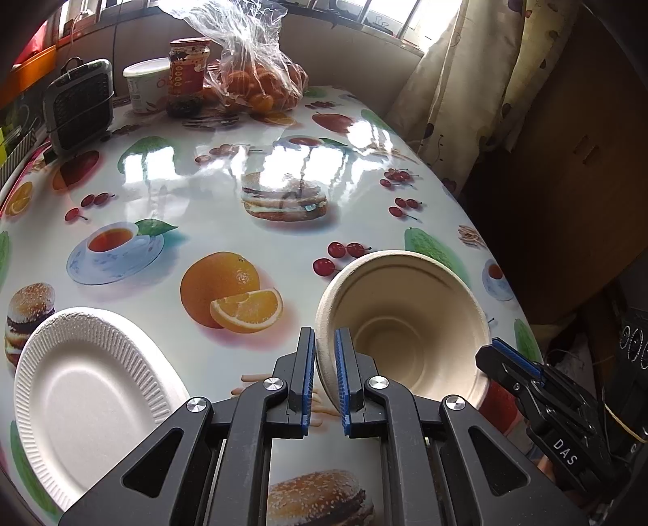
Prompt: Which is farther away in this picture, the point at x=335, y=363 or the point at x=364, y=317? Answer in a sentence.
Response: Of the point at x=335, y=363 and the point at x=364, y=317, the one with the larger depth is the point at x=364, y=317.

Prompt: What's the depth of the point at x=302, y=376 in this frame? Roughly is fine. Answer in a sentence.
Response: Measured from the camera, the point at x=302, y=376 is 8 cm away.

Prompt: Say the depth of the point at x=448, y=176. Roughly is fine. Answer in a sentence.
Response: Looking through the camera, the point at x=448, y=176 is about 53 cm away.

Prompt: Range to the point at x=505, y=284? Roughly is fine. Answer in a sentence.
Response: The camera is separated from the point at x=505, y=284 by 29 cm.

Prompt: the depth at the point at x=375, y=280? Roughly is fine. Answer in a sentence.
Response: The point at x=375, y=280 is at a depth of 17 cm.

